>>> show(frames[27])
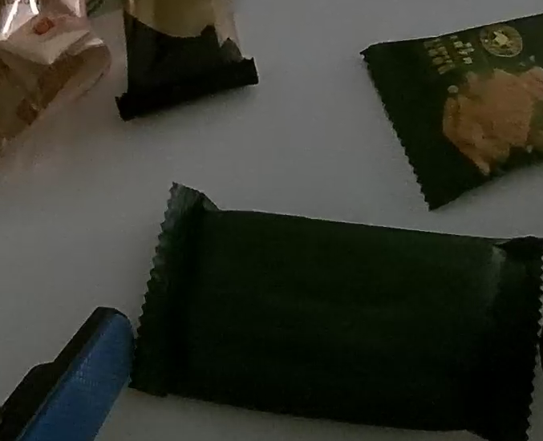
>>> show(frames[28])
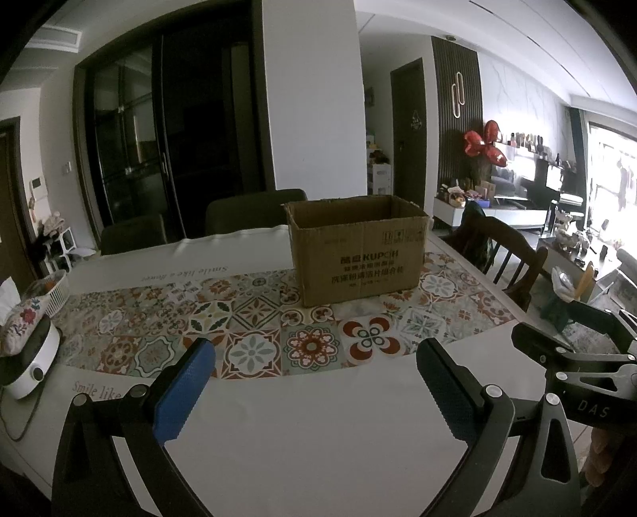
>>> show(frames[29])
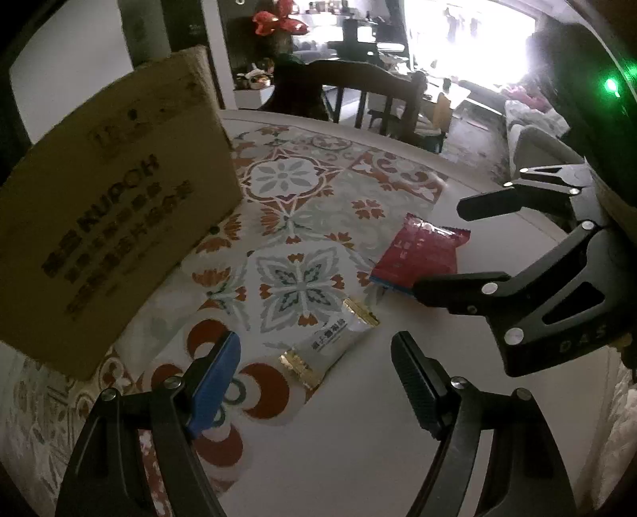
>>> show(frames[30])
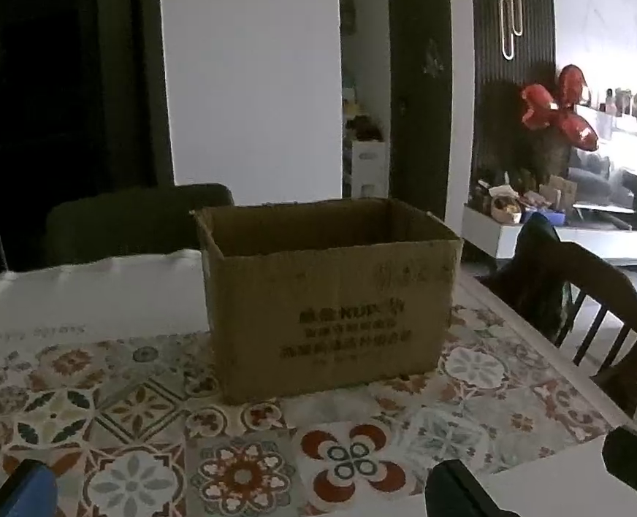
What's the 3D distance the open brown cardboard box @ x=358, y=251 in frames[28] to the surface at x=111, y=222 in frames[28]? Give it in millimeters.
2033
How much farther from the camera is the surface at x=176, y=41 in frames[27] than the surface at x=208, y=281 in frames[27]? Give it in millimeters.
25
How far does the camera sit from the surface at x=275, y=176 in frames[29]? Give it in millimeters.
240
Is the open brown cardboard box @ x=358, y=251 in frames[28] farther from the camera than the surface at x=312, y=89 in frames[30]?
no
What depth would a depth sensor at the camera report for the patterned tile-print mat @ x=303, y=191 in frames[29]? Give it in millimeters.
221
